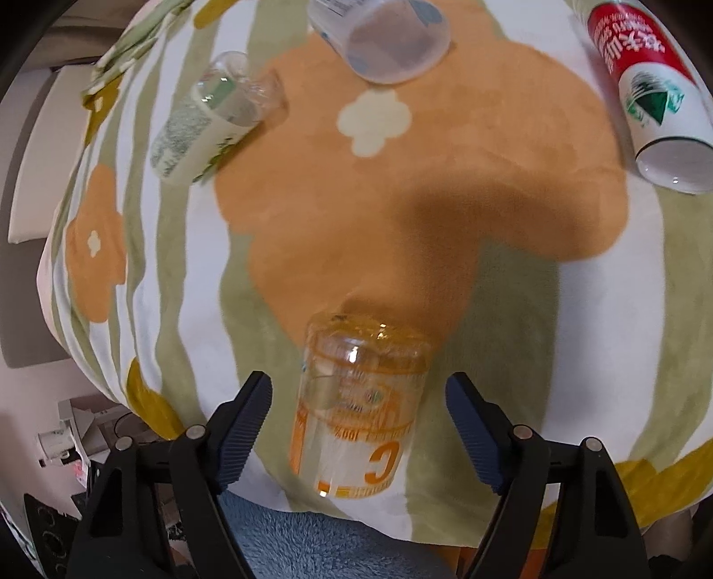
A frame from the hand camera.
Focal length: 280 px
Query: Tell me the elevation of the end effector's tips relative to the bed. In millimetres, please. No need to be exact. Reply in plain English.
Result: The tips are 17 mm up.
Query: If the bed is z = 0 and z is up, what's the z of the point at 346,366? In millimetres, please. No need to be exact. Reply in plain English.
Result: Its height is 42 mm.
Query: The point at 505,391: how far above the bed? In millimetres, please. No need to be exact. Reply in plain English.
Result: Its height is 0 mm.
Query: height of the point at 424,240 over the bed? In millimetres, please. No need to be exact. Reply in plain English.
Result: It's 0 mm up.
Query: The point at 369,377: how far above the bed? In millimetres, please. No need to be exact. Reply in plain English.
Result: Its height is 40 mm.
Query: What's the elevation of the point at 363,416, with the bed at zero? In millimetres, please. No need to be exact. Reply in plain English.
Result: It's 42 mm up.
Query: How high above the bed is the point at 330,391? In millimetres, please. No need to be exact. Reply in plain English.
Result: Its height is 44 mm.
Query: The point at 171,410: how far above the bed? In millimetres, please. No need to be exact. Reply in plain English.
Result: Its height is 15 mm.
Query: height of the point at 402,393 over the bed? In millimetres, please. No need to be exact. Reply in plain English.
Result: Its height is 30 mm.
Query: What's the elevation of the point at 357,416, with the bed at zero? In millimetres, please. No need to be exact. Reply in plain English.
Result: Its height is 43 mm.
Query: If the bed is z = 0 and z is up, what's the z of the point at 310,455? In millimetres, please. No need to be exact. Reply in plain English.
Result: It's 49 mm up.
